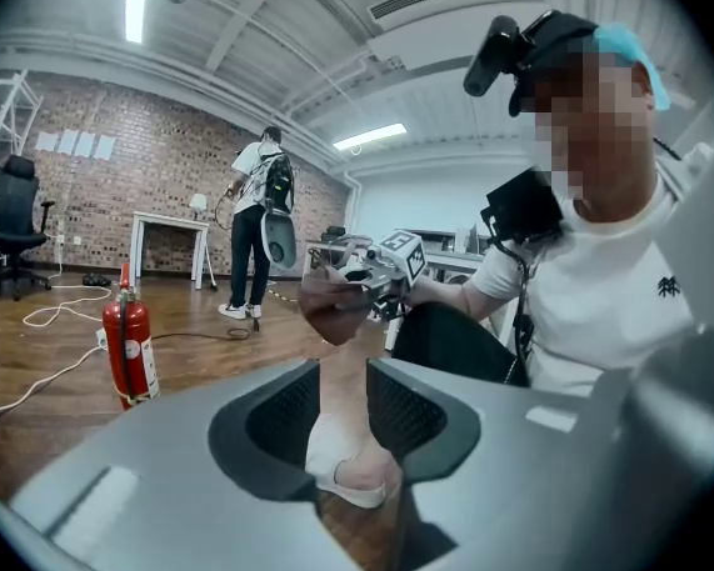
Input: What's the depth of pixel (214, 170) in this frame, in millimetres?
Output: 1784 millimetres
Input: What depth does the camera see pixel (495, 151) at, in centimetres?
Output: 199.2 centimetres
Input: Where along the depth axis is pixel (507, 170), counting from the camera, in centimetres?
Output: 220.2 centimetres
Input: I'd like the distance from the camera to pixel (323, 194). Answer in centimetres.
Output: 327.5 centimetres
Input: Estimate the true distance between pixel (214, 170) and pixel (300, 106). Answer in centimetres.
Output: 153.9 centimetres
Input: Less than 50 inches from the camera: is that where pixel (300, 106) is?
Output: no
